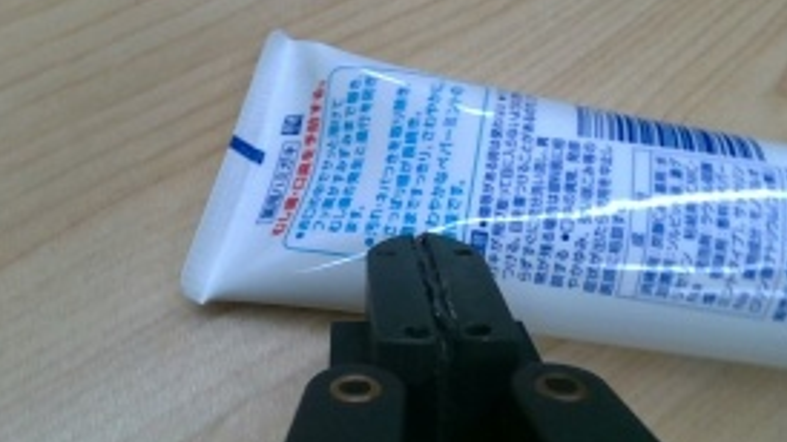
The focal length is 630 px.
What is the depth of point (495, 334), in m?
0.08
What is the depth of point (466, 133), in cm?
12.2
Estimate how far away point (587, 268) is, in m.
0.12
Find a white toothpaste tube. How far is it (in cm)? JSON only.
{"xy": [682, 239], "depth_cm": 11.3}
